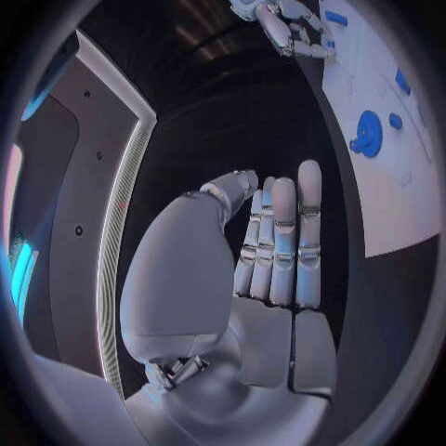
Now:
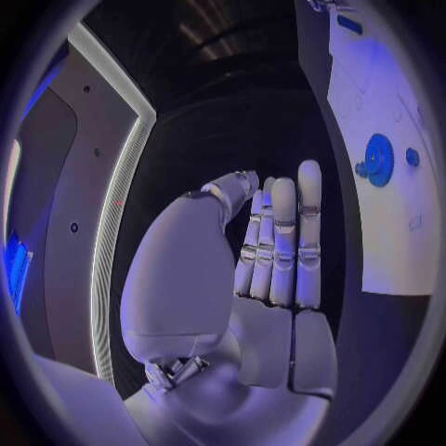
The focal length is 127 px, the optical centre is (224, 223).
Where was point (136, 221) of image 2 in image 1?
[139, 221]
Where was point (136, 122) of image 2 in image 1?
[136, 124]
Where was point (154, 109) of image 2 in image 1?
[154, 111]
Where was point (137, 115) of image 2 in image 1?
[137, 118]
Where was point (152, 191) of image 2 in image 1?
[155, 191]
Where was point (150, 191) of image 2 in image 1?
[154, 191]
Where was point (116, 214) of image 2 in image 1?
[120, 216]
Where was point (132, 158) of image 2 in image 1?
[134, 160]
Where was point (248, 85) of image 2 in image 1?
[246, 84]
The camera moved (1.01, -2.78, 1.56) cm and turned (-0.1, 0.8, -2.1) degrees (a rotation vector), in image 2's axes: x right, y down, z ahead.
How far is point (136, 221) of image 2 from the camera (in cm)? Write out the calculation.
In image 1: (139, 221)
Lens distortion: too large to triangulate
Depth by eye ≈ 95.8 cm
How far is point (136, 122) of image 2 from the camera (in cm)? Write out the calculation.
In image 1: (136, 124)
Lens distortion: too large to triangulate
Depth by eye ≈ 108.6 cm
